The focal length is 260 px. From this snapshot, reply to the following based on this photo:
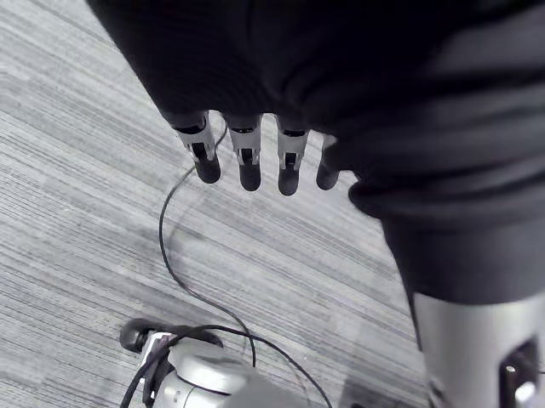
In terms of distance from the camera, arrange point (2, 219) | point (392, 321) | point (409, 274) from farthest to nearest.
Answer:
1. point (392, 321)
2. point (2, 219)
3. point (409, 274)

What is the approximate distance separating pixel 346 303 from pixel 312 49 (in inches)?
26.35

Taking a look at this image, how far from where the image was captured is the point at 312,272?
2.075 feet

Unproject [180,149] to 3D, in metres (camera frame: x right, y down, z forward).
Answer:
(-0.224, -0.142, 0.579)

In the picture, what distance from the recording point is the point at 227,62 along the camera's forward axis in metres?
0.066

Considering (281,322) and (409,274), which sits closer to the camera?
(409,274)

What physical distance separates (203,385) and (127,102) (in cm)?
56.3

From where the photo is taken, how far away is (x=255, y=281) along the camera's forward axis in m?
0.585

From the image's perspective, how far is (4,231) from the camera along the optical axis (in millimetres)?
455

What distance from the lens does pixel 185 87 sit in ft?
0.255

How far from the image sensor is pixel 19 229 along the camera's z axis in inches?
18.20

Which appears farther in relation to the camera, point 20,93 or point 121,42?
point 20,93

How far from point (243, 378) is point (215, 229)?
33.0 centimetres

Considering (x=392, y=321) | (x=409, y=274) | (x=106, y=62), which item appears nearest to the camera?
(x=409, y=274)

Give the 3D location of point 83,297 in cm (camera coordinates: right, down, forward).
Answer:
(-36.6, 15.8, 48.0)

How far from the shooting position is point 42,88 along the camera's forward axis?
0.507 metres

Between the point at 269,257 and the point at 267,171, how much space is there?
21.3 centimetres

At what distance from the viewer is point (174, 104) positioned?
0.287 feet

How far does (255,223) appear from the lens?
23.92 inches

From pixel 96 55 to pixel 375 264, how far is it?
817 mm

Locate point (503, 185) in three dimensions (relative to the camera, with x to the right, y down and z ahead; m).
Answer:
(0.042, -0.005, 0.048)

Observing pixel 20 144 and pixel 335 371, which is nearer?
pixel 20 144
